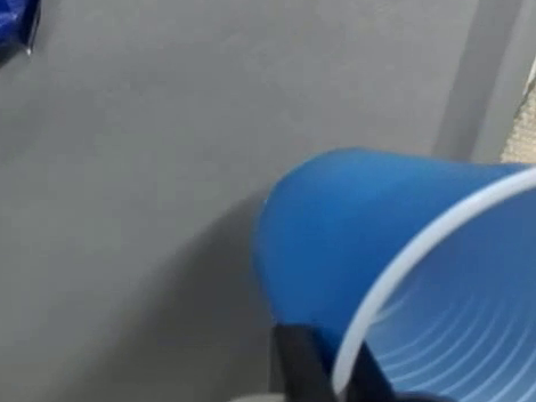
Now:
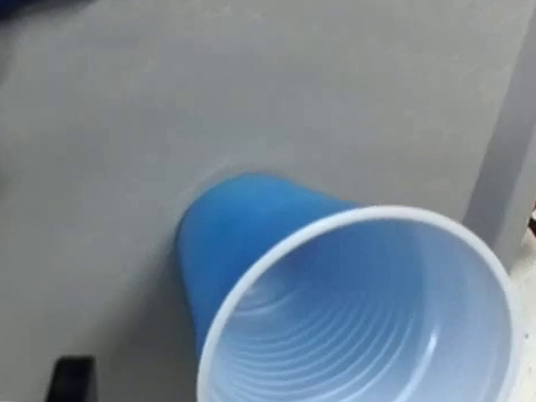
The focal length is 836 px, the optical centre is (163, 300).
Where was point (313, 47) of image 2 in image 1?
[217, 124]
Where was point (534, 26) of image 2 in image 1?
[452, 99]
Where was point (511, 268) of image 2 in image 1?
hidden
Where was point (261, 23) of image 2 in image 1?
[161, 101]
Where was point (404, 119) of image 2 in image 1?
hidden
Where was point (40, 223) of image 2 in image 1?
out of view
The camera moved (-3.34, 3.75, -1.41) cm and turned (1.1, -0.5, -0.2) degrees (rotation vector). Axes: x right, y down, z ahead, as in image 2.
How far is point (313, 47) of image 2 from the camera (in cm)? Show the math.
Match in image 1: (217, 124)
Lens distortion: small
Corrected for the turn = (217, 124) rotated by (-1.1, 0.5, 0.2) degrees = (225, 141)
Disparity in y = 141 - 47 = 94 px
Pixels from centre = 141 - 300 = -159 px
Depth = (focal length · move down - pixels from centre · move ahead) / disparity = (836 · 3.75 - (-159) · (-1.41)) / 94 = (3135 - 224.19) / 94 = 2910.81 / 94 = 31.0 cm
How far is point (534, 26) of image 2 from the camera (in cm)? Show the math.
Match in image 1: (452, 99)
Lens distortion: small
Corrected for the turn = (452, 99) rotated by (-1.1, 0.5, 0.2) degrees = (460, 116)
Disparity in y = 116 - 26 = 90 px
Pixels from centre = 116 - 300 = -184 px
Depth = (focal length · move down - pixels from centre · move ahead) / disparity = (836 · 3.75 - (-184) · (-1.41)) / 90 = (3135 - 259.44) / 90 = 2875.56 / 90 = 32.0 cm
